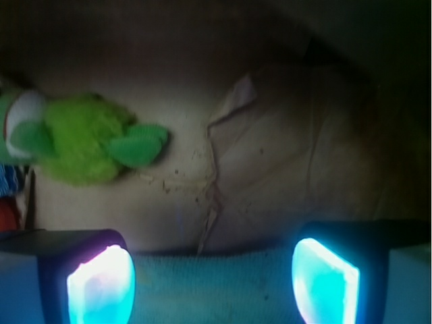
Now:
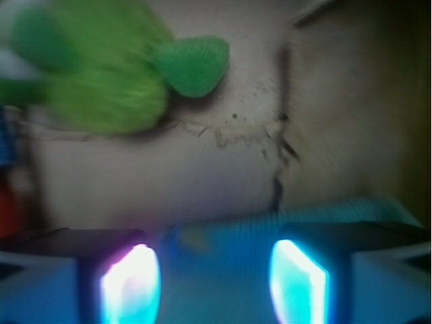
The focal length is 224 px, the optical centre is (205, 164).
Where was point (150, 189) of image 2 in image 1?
[112, 218]
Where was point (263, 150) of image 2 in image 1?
[196, 198]
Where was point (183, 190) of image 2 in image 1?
[136, 221]
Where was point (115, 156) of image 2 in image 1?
[89, 192]
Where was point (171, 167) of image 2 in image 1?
[128, 204]
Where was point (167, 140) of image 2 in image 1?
[126, 185]
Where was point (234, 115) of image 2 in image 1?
[176, 171]
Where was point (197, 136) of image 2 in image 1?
[148, 184]
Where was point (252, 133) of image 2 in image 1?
[188, 186]
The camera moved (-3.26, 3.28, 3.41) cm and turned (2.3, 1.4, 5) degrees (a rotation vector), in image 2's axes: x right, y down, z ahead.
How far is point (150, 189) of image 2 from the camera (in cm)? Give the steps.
In image 1: (112, 218)
Lens distortion: small
Corrected for the turn = (112, 218) rotated by (-2.3, -1.4, -5) degrees = (110, 237)
Parallax in y = 237 − 189 = 48 px
Pixels from centre = 237 − 164 = 73 px
Depth = (focal length × move down − pixels from centre × move ahead) / parallax = (224 × 3.28 − 73 × 3.41) / 48 = (734.72 − 248.93) / 48 = 485.79 / 48 = 10.1 cm
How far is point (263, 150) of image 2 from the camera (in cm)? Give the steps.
In image 1: (196, 198)
Lens distortion: small
Corrected for the turn = (196, 198) rotated by (-2.3, -1.4, -5) degrees = (194, 208)
Parallax in x = 194 − 263 = -69 px
Pixels from centre = 194 − 205 = -11 px
Depth = (focal length × move right − pixels from centre × move ahead) / parallax = (224 × (-3.26) − (-11) × 3.41) / (-69) = (-730.24 − (-37.51)) / (-69) = -692.73 / (-69) = 10.0 cm
